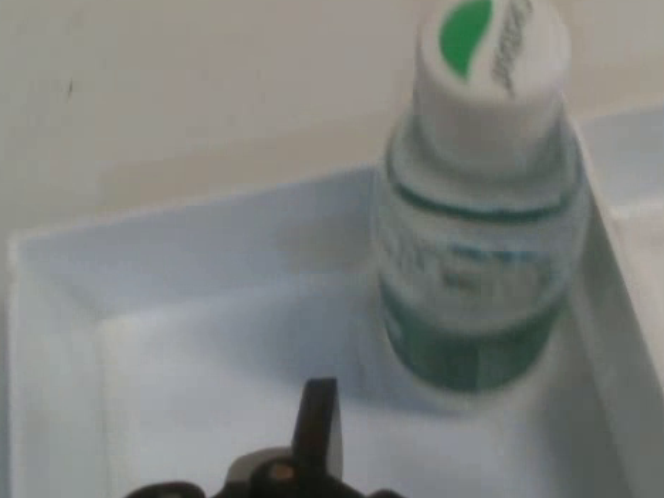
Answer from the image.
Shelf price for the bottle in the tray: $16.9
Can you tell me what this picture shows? A small bottle with a white cap and a green and white label stands in a white tray, with a dark gripper part at the bottom edge.
Tell me how far into the scene the spot at 373,318 sits, measured from the camera. 355 millimetres.
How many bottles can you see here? Just one
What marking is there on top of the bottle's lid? A green shape and dark lettering
How far away from the viewer does the box at 54,338 sit? 312 millimetres.
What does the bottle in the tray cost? The bottle costs $16.9.
By how much does the camera's distance to the spot at 592,423 exceed its distance to the bottle at 481,195? 99 millimetres.
Camera-to-spot at 450,216 range? 236 millimetres.
